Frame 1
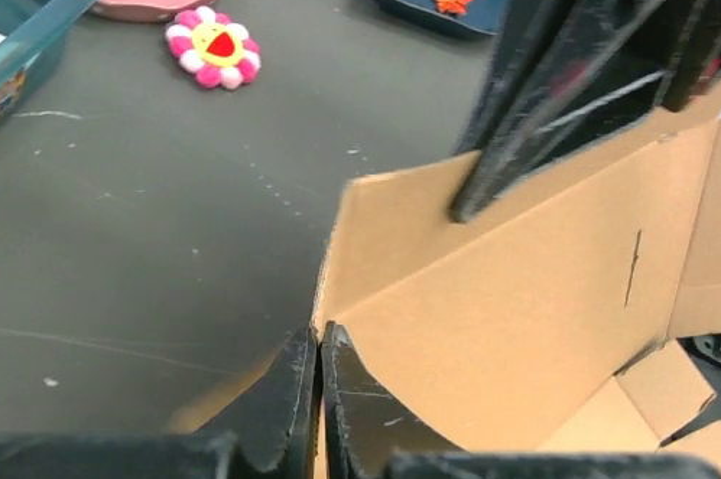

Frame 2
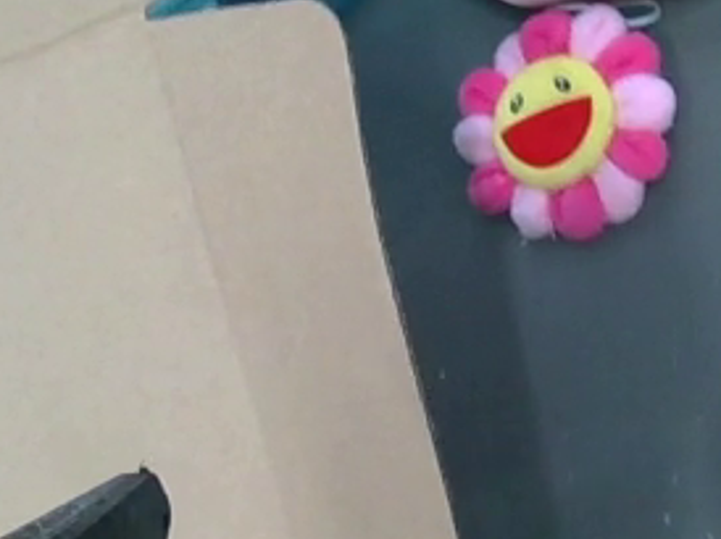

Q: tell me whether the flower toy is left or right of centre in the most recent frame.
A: right
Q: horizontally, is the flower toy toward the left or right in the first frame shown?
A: left
